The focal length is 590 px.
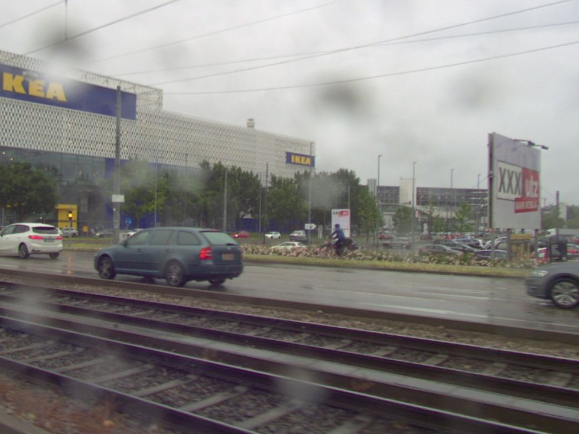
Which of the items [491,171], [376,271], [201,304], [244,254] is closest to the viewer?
[201,304]

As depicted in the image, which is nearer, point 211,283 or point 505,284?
point 211,283

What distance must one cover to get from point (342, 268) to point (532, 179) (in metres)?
12.8

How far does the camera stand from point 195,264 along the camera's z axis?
13564 mm

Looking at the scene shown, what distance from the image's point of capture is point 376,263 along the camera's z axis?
31.6 meters

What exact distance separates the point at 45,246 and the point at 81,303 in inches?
507

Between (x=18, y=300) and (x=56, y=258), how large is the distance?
11579 millimetres

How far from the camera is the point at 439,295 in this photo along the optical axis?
15978mm

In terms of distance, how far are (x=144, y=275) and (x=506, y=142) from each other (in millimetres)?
21340

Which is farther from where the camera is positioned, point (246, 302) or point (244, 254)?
point (244, 254)

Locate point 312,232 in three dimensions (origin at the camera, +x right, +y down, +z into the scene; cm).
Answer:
(266, 190, 7647)

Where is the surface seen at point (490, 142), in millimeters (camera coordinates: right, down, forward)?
(8848, -3309, 29030)

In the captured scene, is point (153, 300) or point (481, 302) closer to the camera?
point (153, 300)

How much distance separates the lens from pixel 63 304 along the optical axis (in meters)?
12.6

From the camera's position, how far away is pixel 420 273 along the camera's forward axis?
81.7ft

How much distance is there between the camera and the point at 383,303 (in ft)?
44.6

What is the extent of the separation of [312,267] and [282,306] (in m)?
16.3

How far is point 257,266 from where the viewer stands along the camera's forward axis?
13.6 metres

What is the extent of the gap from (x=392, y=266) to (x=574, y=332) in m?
17.9

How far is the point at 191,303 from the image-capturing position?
486 inches

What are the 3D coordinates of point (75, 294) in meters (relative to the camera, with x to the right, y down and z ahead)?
(-5.26, 1.88, 13.92)

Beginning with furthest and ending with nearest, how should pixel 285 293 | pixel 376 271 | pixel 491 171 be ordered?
pixel 491 171
pixel 376 271
pixel 285 293

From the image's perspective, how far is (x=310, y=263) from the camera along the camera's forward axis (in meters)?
29.0
